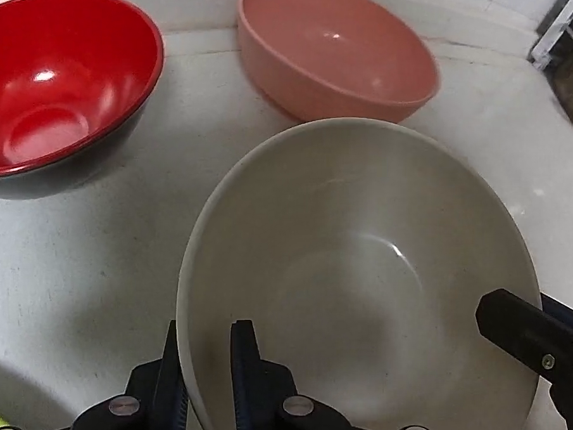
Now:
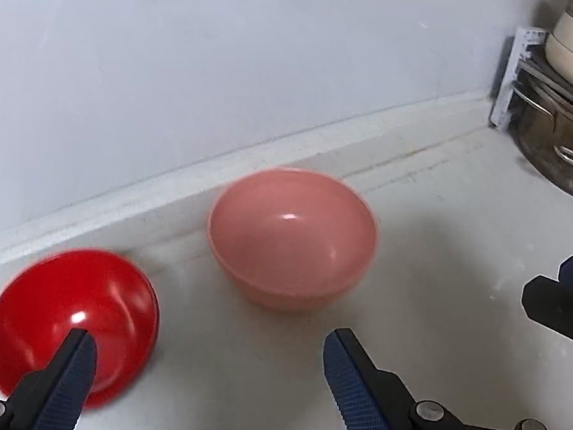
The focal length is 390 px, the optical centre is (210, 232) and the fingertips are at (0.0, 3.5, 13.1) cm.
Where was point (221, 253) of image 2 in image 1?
[253, 28]
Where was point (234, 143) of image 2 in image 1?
out of view
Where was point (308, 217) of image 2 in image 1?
[353, 40]
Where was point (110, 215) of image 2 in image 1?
out of view
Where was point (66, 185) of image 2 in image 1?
out of view
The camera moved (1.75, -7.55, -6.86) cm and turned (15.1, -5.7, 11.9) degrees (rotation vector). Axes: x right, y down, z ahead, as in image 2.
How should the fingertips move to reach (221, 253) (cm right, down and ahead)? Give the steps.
Match in image 1: (253, 28)
Lens distortion: too large to triangulate
Estimated depth ≈ 28.7 cm
Right of the camera = (x − centre x) × depth / focal length = (221 − 210) × 28.7 / 390 = 0.8 cm
Down from the camera = (y − centre y) × depth / focal length = (253 − 232) × 28.7 / 390 = 1.5 cm
From the fingertips = (right, down, depth) − fingertips = (0.8, 1.5, 28.7) − (0.0, 3.5, 13.1) = (0.8, -2.0, 15.6) cm
If I closed now, would that point be between the fingertips? no
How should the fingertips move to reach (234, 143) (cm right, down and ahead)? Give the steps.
Match in image 1: out of view, so can't triangulate
Estimated depth ≈ 33.1 cm
Right of the camera ≈ 2.1 cm
Down from the camera ≈ -7.8 cm
From the fingertips = (right, down, depth) − fingertips = (2.1, -7.8, 33.1) − (0.0, 3.5, 13.1) = (2.1, -11.3, 20.0) cm
If I closed now, would that point be between the fingertips? no
